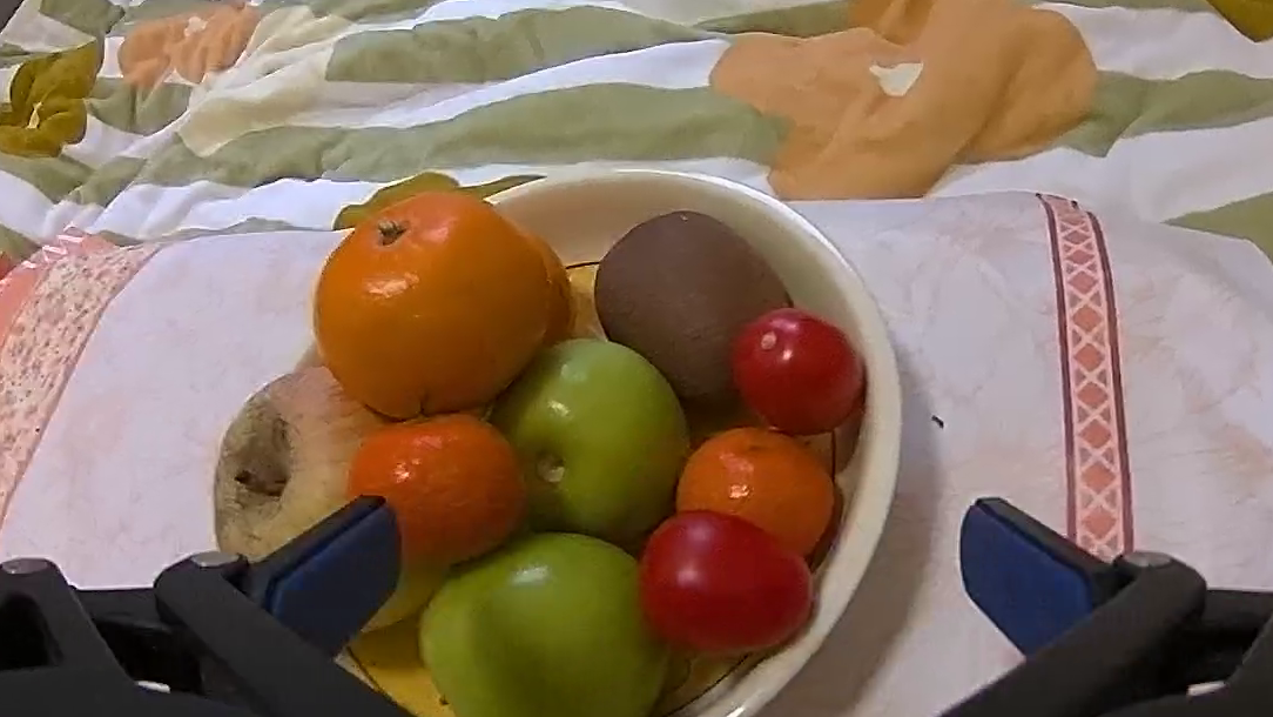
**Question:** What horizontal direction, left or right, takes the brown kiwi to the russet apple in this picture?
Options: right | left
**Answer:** left

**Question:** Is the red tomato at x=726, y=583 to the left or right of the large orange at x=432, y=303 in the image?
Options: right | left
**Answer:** right

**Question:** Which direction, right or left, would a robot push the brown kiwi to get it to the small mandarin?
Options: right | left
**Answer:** left

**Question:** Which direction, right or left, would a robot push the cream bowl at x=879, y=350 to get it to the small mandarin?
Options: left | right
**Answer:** left

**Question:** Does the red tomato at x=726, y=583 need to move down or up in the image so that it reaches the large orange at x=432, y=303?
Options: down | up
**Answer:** up

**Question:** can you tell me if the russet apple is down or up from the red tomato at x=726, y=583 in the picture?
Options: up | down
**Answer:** up

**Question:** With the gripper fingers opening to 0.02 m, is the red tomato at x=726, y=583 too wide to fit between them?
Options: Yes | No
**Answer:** Yes

